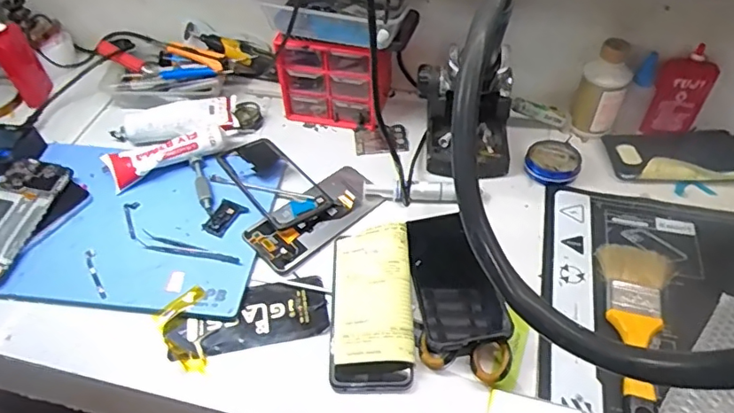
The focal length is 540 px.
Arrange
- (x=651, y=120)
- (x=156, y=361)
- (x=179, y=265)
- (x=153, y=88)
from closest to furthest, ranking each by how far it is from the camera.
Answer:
1. (x=156, y=361)
2. (x=179, y=265)
3. (x=651, y=120)
4. (x=153, y=88)

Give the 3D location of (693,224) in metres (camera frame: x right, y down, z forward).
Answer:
(0.354, 0.020, 0.586)

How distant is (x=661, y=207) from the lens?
602 mm

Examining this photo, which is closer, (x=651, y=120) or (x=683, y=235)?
(x=683, y=235)

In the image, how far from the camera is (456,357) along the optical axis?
489 millimetres

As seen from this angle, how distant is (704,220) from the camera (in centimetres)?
59.1

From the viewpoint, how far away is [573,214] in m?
0.600

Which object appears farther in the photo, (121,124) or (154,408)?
(121,124)

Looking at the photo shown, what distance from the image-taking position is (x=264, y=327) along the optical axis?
52.9 centimetres

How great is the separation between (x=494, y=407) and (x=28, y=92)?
2.796 feet

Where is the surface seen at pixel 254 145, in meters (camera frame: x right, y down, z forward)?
(-0.144, -0.078, 0.694)

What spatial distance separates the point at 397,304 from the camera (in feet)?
1.685

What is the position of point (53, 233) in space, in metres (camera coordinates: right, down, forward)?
(-0.358, 0.031, 0.618)

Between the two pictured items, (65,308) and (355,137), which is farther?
(355,137)

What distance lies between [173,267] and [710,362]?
48.4 centimetres

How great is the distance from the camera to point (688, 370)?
0.252 m

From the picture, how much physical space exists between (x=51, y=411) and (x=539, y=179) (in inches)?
30.14

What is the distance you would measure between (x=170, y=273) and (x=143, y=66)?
36.8cm

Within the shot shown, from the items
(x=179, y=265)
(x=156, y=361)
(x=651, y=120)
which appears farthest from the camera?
(x=651, y=120)

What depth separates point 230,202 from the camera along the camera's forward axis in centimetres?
61.7

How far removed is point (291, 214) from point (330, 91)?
0.179 m

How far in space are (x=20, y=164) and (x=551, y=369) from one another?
643 millimetres

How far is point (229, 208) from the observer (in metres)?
0.615
